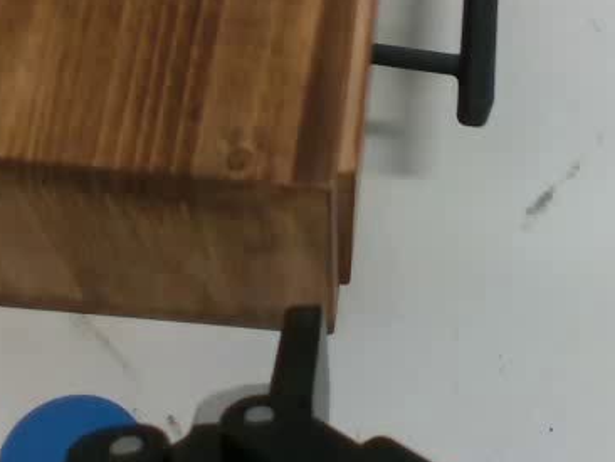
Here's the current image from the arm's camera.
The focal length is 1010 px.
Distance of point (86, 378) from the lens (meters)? 0.440 m from the camera.
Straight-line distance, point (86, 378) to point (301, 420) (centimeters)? About 32.2 cm apart.
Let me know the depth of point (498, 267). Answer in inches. 18.3 in.
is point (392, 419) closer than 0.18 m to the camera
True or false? False.
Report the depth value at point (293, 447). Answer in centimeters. Approximately 12.7 cm.
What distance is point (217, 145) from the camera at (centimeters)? Roughly 34.3 cm from the viewpoint.
